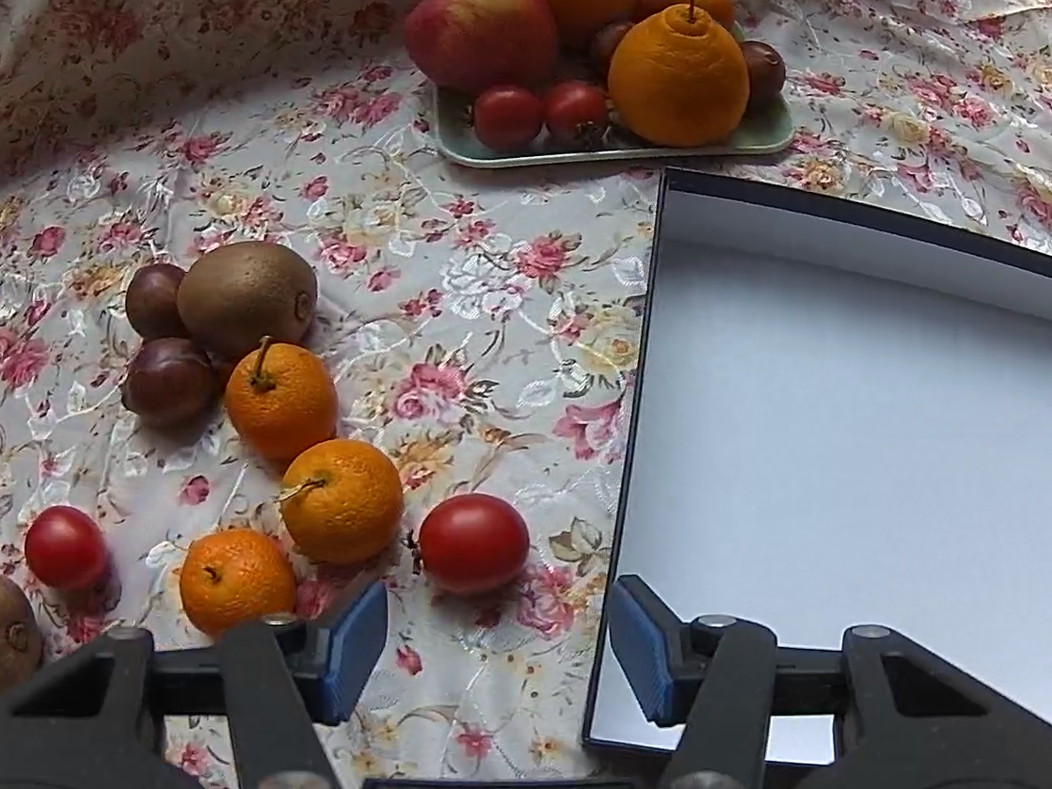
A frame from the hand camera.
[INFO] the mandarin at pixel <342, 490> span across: 4.0 cm.
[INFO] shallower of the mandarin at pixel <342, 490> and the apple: The mandarin.
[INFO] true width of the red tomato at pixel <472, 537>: 3.4 cm.
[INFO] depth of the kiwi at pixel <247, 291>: 24.8 cm.
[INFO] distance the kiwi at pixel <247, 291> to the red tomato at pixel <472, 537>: 12.5 cm.
